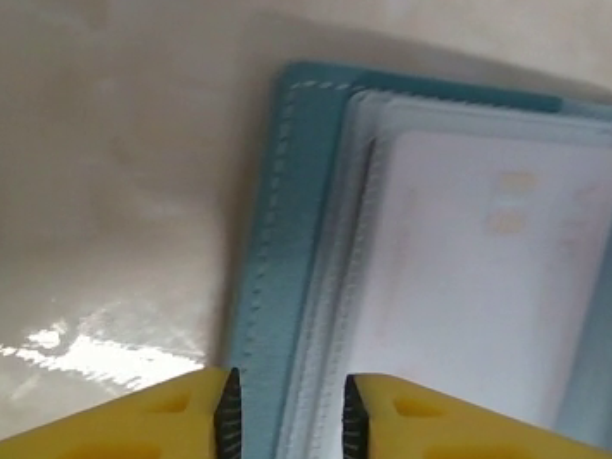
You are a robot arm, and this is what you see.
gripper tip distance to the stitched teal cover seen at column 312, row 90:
46mm
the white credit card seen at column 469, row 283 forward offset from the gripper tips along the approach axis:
34mm
